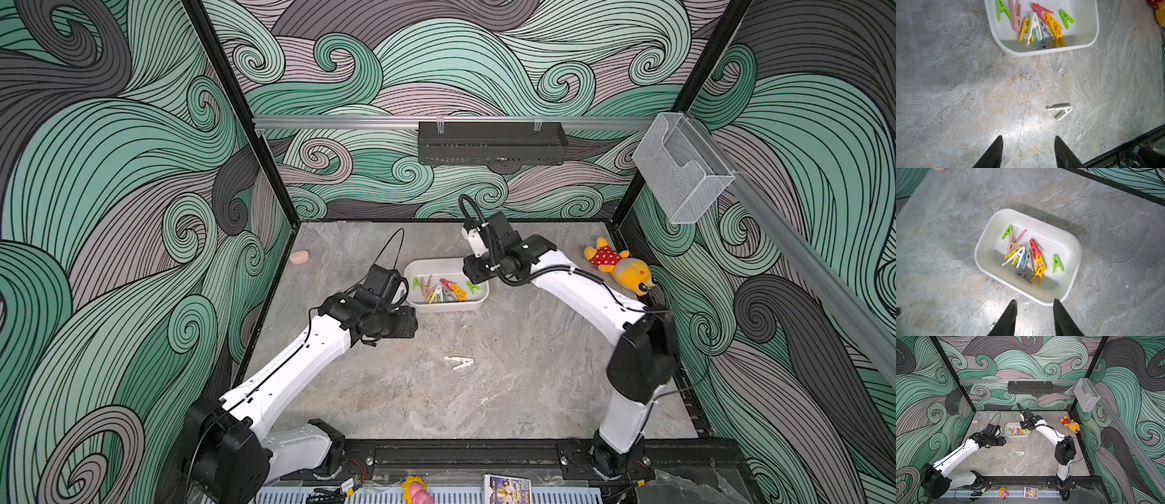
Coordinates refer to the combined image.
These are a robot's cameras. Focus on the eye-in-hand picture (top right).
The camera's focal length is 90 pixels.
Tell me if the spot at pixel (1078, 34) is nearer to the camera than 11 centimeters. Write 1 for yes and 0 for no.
0
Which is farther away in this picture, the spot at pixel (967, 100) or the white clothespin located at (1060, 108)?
The white clothespin located at (1060, 108).
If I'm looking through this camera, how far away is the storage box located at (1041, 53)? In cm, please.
About 18.4 centimeters.
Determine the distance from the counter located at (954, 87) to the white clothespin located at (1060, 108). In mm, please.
About 256 millimeters, straight-line.
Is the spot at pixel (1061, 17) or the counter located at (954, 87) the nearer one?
Closer: the counter located at (954, 87)
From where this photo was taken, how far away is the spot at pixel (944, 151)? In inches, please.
The depth is 7.6 inches.
